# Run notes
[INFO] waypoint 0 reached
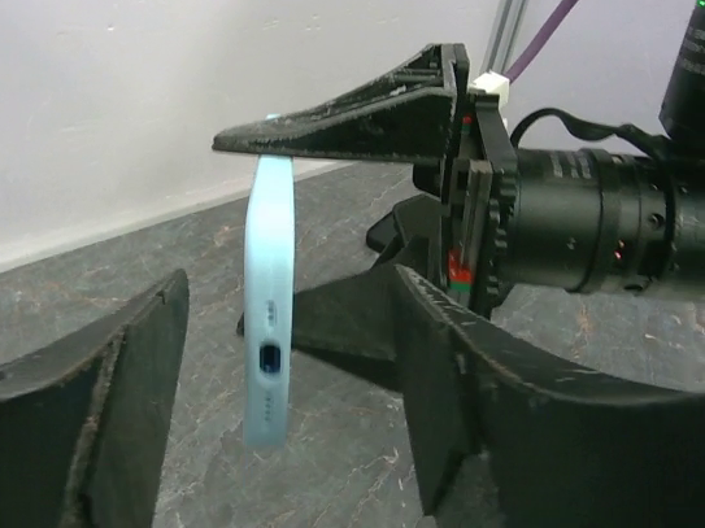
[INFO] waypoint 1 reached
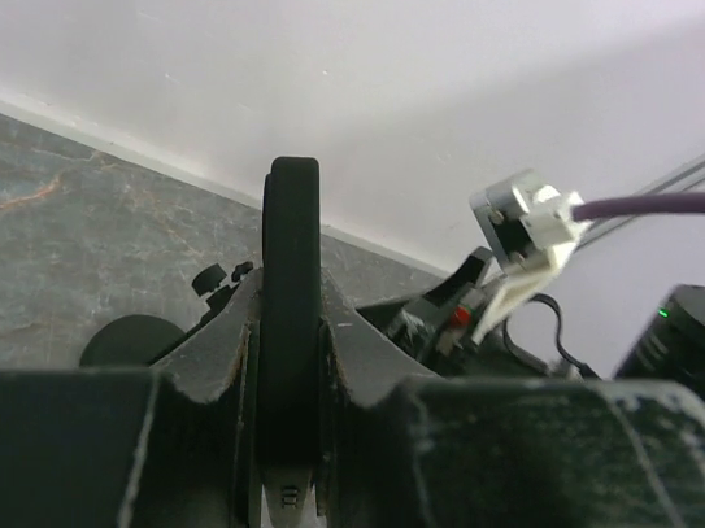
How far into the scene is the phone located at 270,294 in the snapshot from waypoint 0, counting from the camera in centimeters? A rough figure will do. 12
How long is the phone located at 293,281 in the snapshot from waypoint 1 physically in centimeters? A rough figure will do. 7
